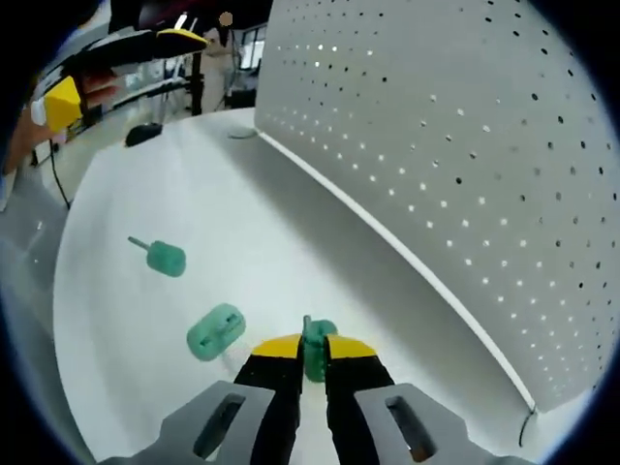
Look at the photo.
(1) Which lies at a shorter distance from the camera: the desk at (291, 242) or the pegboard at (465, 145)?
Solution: I'd say the pegboard.
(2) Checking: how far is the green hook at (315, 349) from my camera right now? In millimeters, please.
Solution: Roughly 110 millimeters from the viewpoint.
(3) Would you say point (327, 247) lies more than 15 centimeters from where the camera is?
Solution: yes
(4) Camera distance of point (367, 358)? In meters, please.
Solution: Maybe 0.075 meters.
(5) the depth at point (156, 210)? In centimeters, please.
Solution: It's 18.2 centimeters away.
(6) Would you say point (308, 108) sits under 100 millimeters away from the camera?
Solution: no
